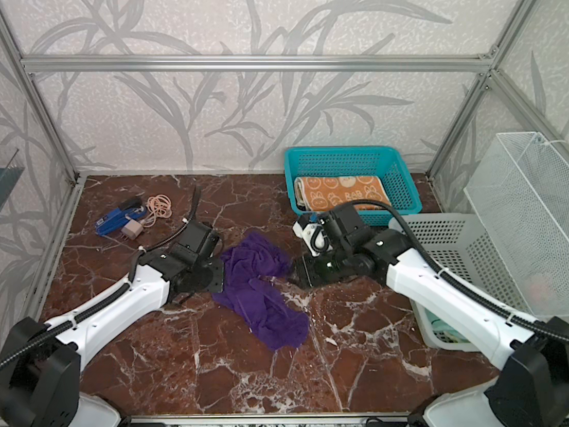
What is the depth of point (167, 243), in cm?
68.2
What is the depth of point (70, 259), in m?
1.05
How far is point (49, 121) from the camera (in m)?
1.09
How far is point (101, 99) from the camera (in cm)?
107.4
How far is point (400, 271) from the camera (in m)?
0.55
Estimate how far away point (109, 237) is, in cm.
109.0
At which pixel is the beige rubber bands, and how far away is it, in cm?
(159, 206), 114.8 cm
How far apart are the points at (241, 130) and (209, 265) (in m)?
0.53
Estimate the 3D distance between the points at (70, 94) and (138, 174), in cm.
32.2
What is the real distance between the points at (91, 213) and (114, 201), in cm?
7.6
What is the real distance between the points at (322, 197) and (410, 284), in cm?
59.5
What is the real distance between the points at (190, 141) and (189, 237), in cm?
58.9
